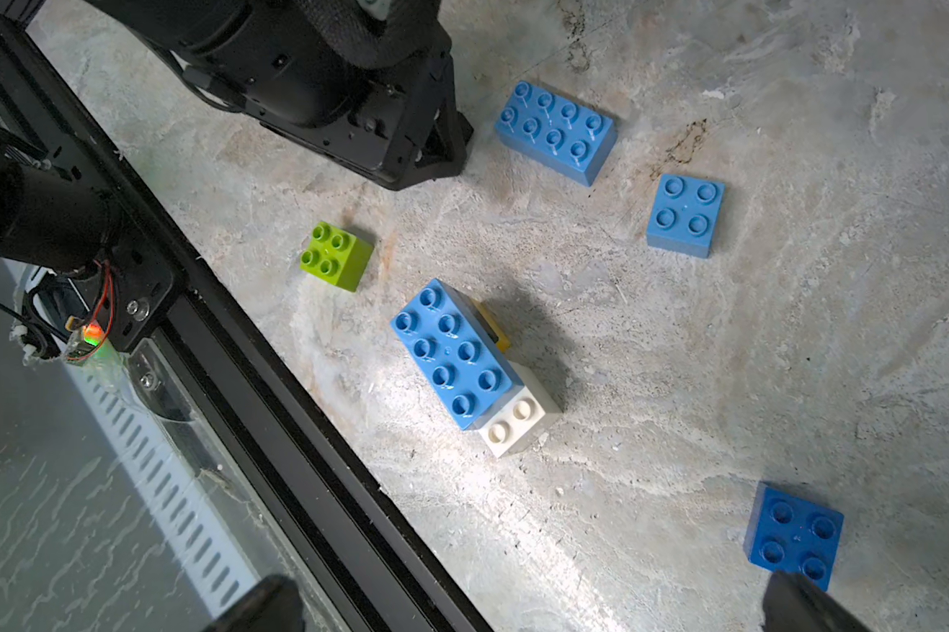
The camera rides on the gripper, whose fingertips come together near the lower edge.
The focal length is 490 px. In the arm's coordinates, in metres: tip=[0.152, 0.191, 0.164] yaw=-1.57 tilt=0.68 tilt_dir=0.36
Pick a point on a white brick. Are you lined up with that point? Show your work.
White brick: pixel (514, 424)
Going straight down, the gripper lands at: (612, 483)
Offset right in the picture ≈ -0.041 m
Offset up in the picture ≈ 0.027 m
Picture right, in the arm's axes = (cos(yaw), sin(yaw)) = (cos(-1.57), sin(-1.57)) = (0.001, -1.000)
Picture up, in the arm's axes = (-sin(yaw), cos(yaw)) = (1.000, 0.001)
Move = offset right × picture right + offset up × picture up = -0.041 × (0.001, -1.000) + 0.027 × (1.000, 0.001) = (0.027, 0.041) m
Target = tip + move = (0.152, 0.191) + (0.027, 0.041) = (0.179, 0.232) m
Length of the move = √(0.027² + 0.041²) = 0.049 m
Lined up (within 0.02 m)? 0.049 ≥ 0.02, so no
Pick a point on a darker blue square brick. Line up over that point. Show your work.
Darker blue square brick: pixel (794, 538)
Going straight down, the gripper lands at: (612, 483)
Offset right in the picture ≈ 0.079 m
Offset up in the picture ≈ -0.016 m
Picture right, in the arm's axes = (cos(yaw), sin(yaw)) = (cos(-1.57), sin(-1.57)) = (0.001, -1.000)
Picture up, in the arm's axes = (-sin(yaw), cos(yaw)) = (1.000, 0.001)
Move = offset right × picture right + offset up × picture up = 0.079 × (0.001, -1.000) + (-0.016) × (1.000, 0.001) = (-0.016, -0.079) m
Target = tip + move = (0.152, 0.191) + (-0.016, -0.079) = (0.136, 0.112) m
Length of the move = √((-0.016)² + (-0.079)²) = 0.081 m
Lined up before moving (within 0.02 m)? 0.081 ≥ 0.02, so no
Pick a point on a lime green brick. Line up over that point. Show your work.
Lime green brick: pixel (337, 255)
Going straight down, the gripper lands at: (612, 483)
Offset right in the picture ≈ -0.158 m
Offset up in the picture ≈ 0.118 m
Picture right, in the arm's axes = (cos(yaw), sin(yaw)) = (cos(-1.57), sin(-1.57)) = (0.001, -1.000)
Picture up, in the arm's axes = (-sin(yaw), cos(yaw)) = (1.000, 0.001)
Move = offset right × picture right + offset up × picture up = -0.158 × (0.001, -1.000) + 0.118 × (1.000, 0.001) = (0.118, 0.158) m
Target = tip + move = (0.152, 0.191) + (0.118, 0.158) = (0.270, 0.349) m
Length of the move = √(0.118² + 0.158²) = 0.197 m
Lined up before moving (within 0.02 m)? 0.197 ≥ 0.02, so no
